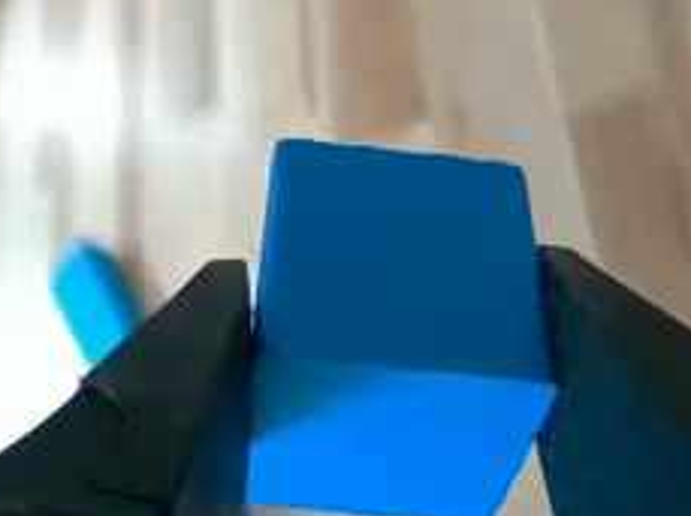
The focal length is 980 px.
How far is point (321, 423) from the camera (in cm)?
9.6
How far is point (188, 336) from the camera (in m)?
0.084
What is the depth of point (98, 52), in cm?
45.8
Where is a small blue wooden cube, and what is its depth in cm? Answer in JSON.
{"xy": [396, 321], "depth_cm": 9.3}
